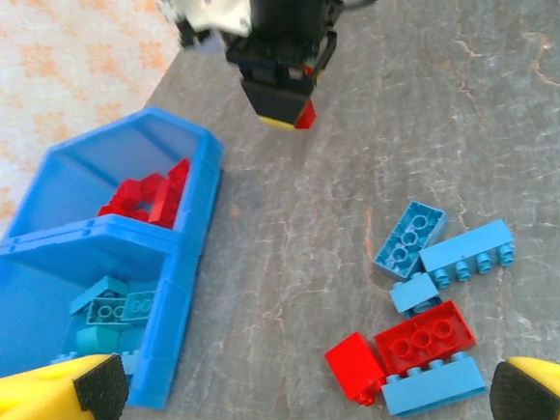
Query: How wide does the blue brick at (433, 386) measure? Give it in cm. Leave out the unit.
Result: 2.5
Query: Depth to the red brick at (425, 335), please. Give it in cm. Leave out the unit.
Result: 27.3
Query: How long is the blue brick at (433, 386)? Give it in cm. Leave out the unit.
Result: 6.4
